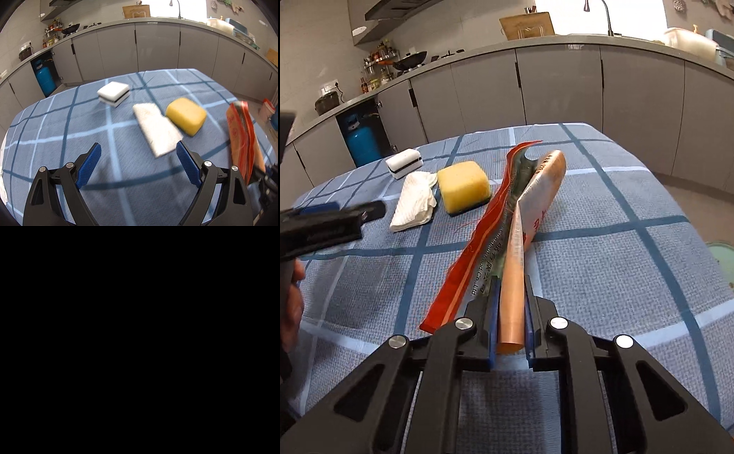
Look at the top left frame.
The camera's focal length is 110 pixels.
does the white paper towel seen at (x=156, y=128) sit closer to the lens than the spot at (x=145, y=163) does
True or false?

false

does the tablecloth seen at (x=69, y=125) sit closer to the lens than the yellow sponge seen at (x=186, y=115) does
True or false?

false

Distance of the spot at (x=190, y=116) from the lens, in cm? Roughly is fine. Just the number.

17

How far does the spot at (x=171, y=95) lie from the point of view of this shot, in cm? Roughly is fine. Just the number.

25

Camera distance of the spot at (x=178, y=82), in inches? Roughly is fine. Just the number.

12

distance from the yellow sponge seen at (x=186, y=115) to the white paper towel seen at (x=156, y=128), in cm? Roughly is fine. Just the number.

6

